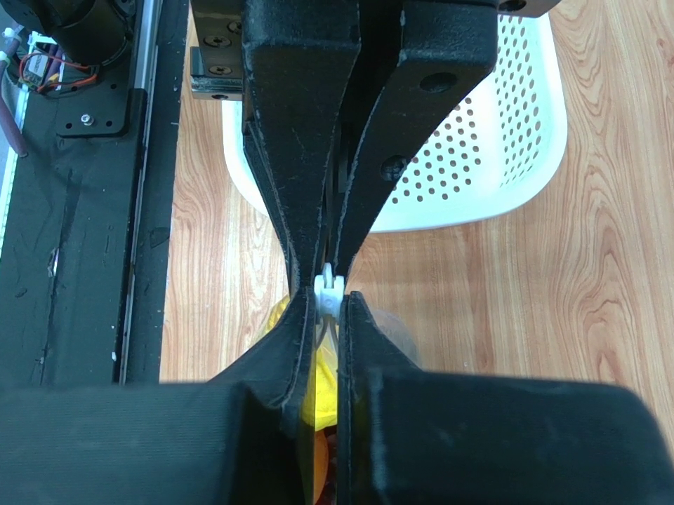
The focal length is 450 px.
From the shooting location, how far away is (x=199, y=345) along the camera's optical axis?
37.8 cm

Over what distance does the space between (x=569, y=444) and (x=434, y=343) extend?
347 millimetres

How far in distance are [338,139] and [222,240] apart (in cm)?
29.5

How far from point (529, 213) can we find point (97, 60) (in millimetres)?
424

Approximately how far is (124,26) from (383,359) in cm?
47.2

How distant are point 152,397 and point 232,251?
37.1 cm

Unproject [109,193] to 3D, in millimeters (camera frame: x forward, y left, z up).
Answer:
(414, 211, 55)

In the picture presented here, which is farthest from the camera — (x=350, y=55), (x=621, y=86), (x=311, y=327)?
(x=621, y=86)

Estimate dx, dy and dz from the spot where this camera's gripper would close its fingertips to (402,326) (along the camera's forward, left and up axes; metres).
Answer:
(0.222, -0.058, -0.044)

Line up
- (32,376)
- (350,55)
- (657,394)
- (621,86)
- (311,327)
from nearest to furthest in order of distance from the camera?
(350,55) → (311,327) → (657,394) → (32,376) → (621,86)

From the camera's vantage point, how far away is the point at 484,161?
1.295 ft

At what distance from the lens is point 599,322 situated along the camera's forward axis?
1.197ft

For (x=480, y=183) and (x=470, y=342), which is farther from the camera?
(x=480, y=183)

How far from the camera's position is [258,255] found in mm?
394

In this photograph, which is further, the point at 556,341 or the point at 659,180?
the point at 659,180

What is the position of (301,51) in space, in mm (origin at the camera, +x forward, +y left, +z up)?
(82, 6, 36)

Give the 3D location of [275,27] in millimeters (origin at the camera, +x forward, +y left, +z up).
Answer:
(79, 11, 40)

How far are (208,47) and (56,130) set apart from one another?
403 mm

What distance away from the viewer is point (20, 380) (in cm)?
37.3

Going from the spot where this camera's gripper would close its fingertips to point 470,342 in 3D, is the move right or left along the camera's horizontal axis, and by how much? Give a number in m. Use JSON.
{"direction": "right", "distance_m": 0.112}

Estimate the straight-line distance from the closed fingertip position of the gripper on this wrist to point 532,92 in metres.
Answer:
0.265

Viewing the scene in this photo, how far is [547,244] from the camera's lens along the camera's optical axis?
0.382 metres

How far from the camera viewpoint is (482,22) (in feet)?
0.290

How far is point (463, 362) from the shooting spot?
14.30 inches

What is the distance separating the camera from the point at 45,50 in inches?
17.87

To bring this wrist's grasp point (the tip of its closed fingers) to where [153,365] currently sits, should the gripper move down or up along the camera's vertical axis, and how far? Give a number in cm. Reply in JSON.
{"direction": "down", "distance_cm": 8.0}

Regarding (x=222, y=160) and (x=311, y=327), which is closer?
(x=311, y=327)
